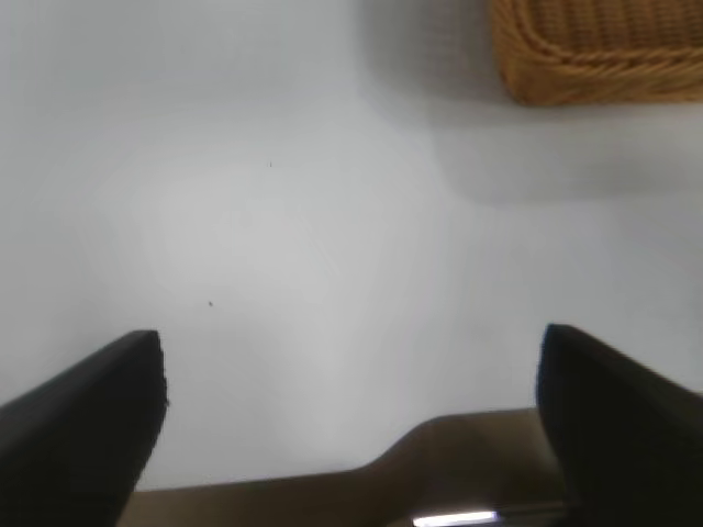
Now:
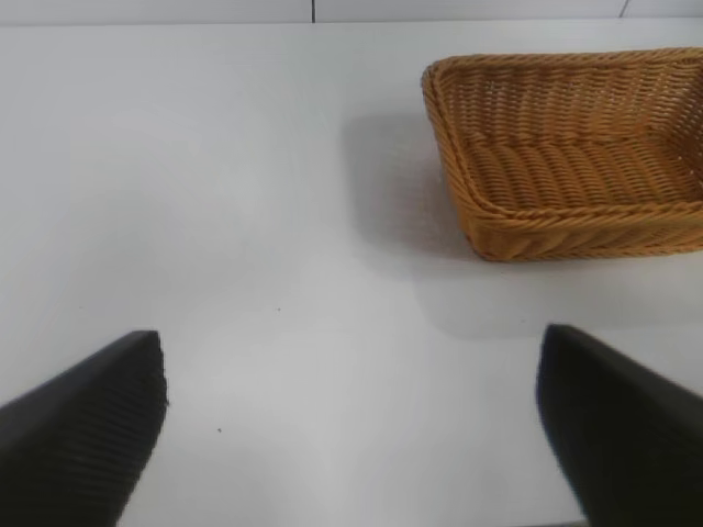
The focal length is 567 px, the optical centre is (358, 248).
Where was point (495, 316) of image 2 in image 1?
[525, 175]
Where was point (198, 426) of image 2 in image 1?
[187, 296]
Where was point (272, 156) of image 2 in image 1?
out of view
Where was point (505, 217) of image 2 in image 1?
[560, 62]
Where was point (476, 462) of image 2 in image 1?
[489, 339]
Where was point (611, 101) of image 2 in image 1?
out of view
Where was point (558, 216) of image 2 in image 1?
[627, 62]
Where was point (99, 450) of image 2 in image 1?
on the gripper
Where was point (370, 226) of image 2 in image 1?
[383, 55]
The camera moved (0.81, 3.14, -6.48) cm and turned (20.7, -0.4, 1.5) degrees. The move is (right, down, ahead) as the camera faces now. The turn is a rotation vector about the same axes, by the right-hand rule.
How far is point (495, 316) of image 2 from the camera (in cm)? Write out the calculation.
Same point in image 1: (525, 175)
Lens distortion: small
With the camera's turn undone = (525, 175) rotated by (-20.7, 0.4, -1.5) degrees = (533, 378)
Shift in y = 378 - 316 = 62 px
Pixels from centre = 378 - 248 = 130 px
Depth = (focal length * move down - pixels from centre * move ahead) / shift = (567 * 3.14 - 130 * (-6.48)) / 62 = (1780.38 - (-842.4)) / 62 = 2622.78 / 62 = 42.3 cm
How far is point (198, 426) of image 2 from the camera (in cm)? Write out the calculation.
Same point in image 1: (187, 296)
Lens distortion: small
With the camera's turn undone = (187, 296) rotated by (-20.7, 0.4, -1.5) degrees = (178, 524)
Shift in y = 524 - 426 = 98 px
Pixels from centre = 524 - 248 = 276 px
Depth = (focal length * move down - pixels from centre * move ahead) / shift = (567 * 3.14 - 276 * (-6.48)) / 98 = (1780.38 - (-1788.48)) / 98 = 3568.86 / 98 = 36.4 cm
